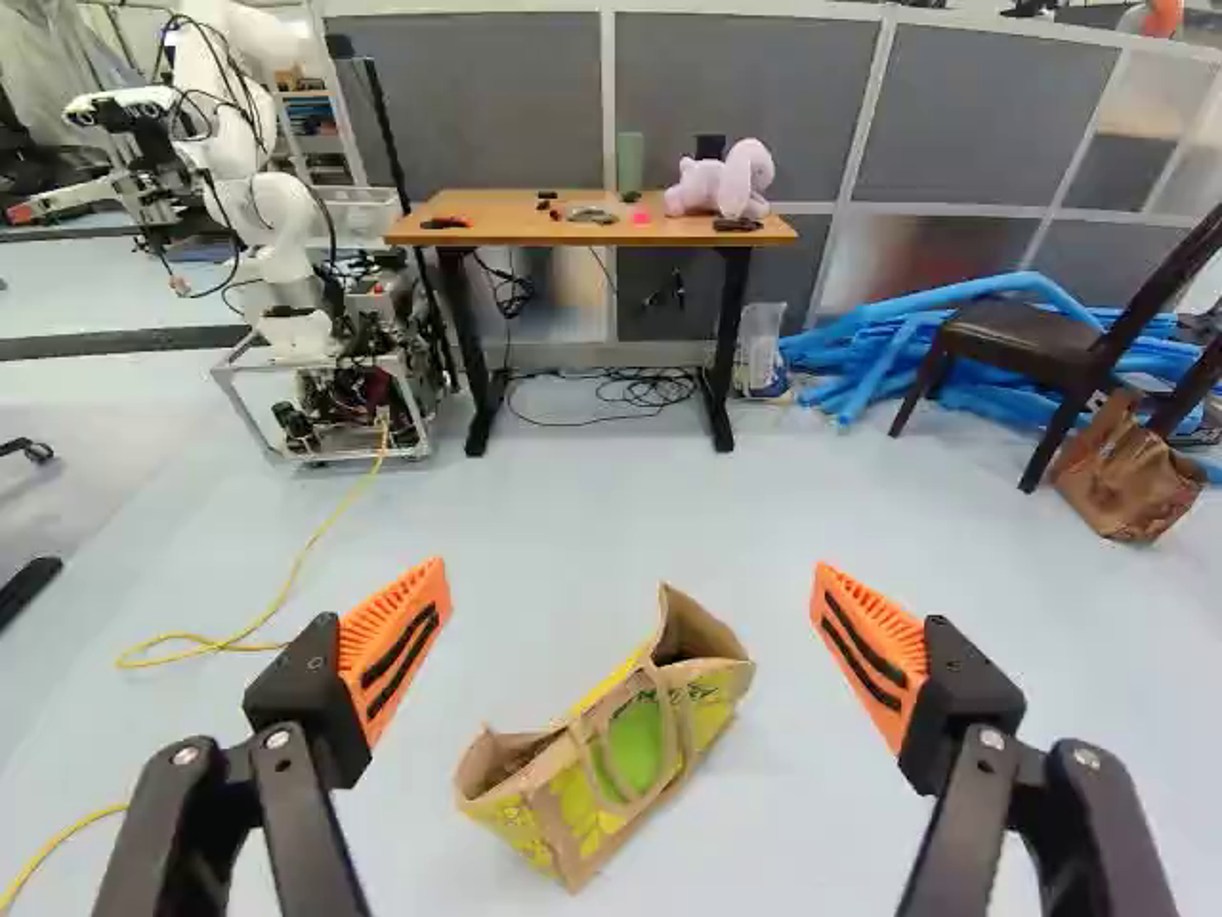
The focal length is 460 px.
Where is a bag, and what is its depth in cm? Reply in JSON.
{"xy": [566, 791], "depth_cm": 69.1}
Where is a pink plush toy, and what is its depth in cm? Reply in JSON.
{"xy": [718, 186], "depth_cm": 127.9}
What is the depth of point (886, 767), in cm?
89.8
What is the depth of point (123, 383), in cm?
202.6
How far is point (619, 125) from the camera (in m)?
1.48
